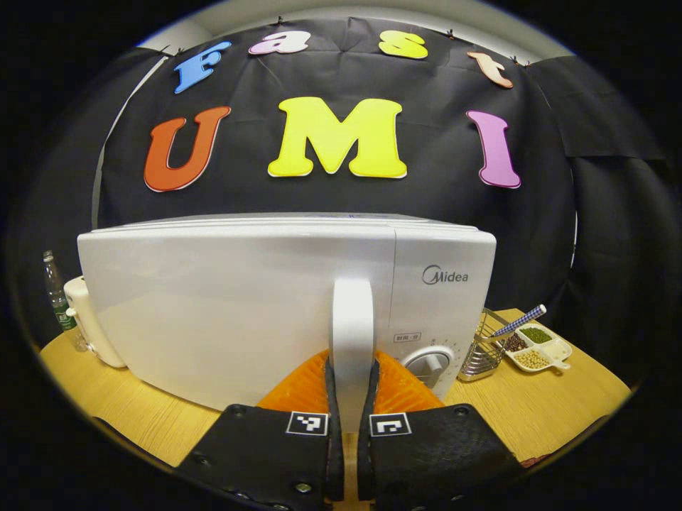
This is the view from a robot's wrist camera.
- Tell me the distance from the viewpoint to the spot at pixel (536, 218).
- 47.3 centimeters
- Tell me the distance from the viewpoint to the white microwave at (225, 305).
- 13.0 centimeters
- Tell me the distance from the viewpoint to the control knob at (428, 363).
- 12.9 centimeters
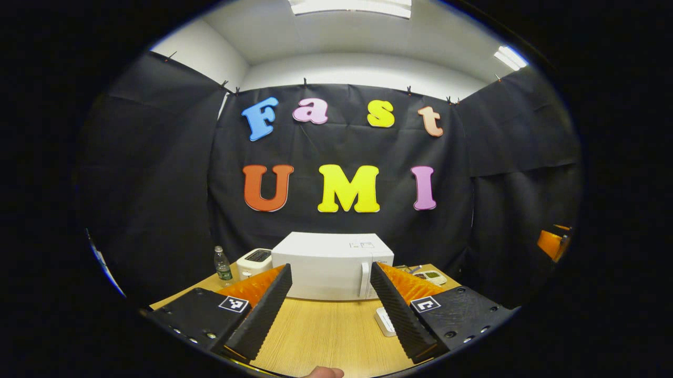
- Tell me the distance from the viewpoint to the small bottle at (223, 265).
- 47.2 centimeters
- Tell me the distance from the viewpoint to the white microwave at (331, 257).
- 47.5 centimeters
- Tell me the distance from the viewpoint to the spot at pixel (399, 155).
- 92.4 centimeters
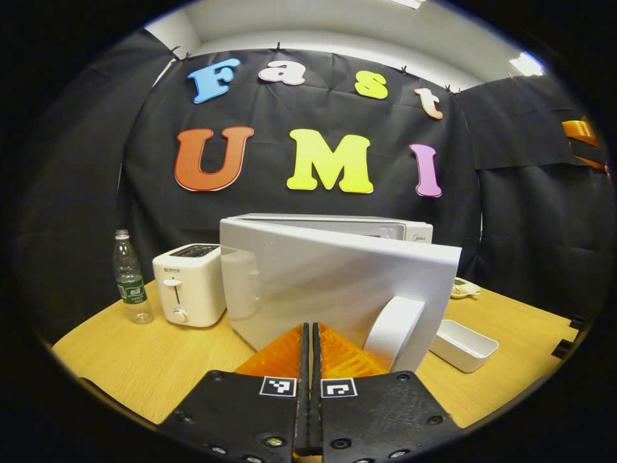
- Tell me the distance from the viewpoint to the microwave door at (334, 283).
- 15.1 centimeters
- Tell me the distance from the viewpoint to the spot at pixel (375, 136).
- 78.6 centimeters
- Tell me the distance from the viewpoint to the spot at pixel (207, 238).
- 68.0 centimeters
